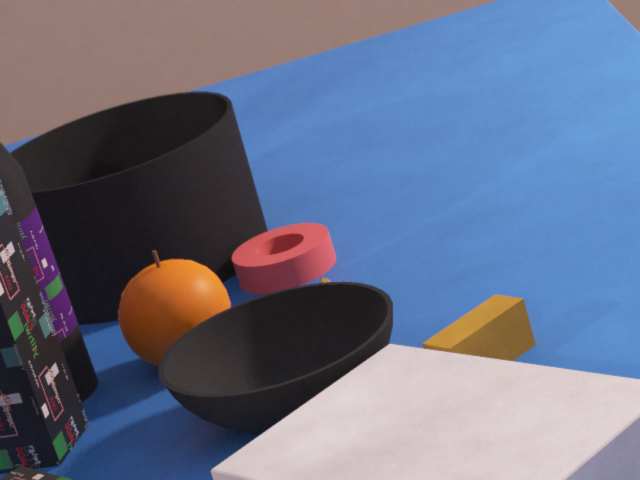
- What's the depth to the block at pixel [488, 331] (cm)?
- 96.3 centimetres
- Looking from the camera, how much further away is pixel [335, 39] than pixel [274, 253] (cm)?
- 250.4 centimetres
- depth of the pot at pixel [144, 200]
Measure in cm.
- 117.0 centimetres
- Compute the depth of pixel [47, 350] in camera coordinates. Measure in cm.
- 102.2 centimetres
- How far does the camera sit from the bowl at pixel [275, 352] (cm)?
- 104.1 centimetres
